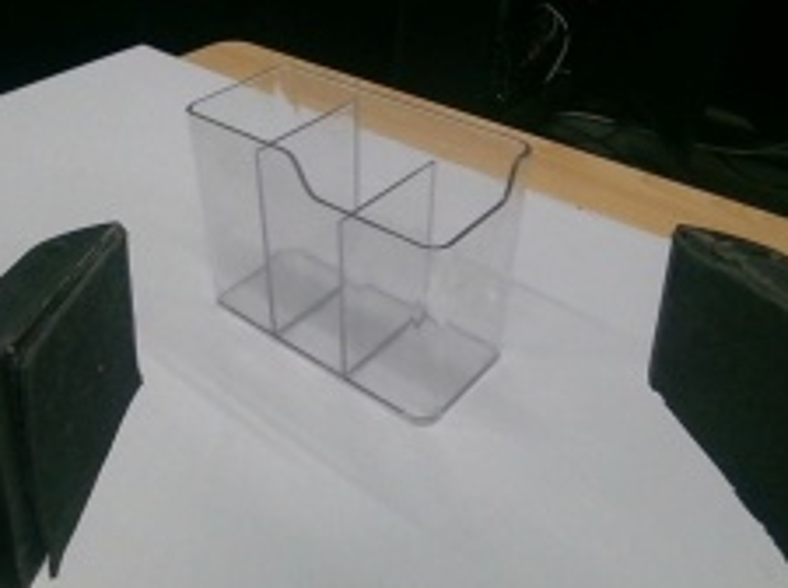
**What's the actual width across the organizer at 379,229? Roughly is fine. Don't use digits.**
fourteen centimetres

**How far does the camera sit from the organizer at 379,229? Roughly is fine. Don't use digits.**
twenty-six centimetres

